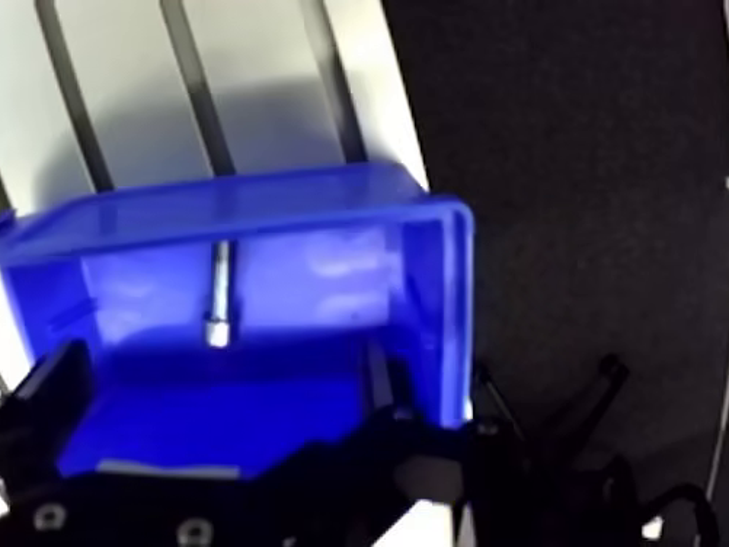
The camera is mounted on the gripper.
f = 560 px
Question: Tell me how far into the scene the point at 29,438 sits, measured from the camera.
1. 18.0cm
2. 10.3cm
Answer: 2

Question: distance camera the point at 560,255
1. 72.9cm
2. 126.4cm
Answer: 2

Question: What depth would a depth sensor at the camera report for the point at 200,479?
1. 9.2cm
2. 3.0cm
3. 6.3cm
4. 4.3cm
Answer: 1

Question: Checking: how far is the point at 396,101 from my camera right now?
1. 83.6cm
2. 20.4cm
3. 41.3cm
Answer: 2

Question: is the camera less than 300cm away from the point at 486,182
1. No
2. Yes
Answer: 2

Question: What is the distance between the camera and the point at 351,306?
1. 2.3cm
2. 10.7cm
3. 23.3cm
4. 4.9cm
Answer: 3

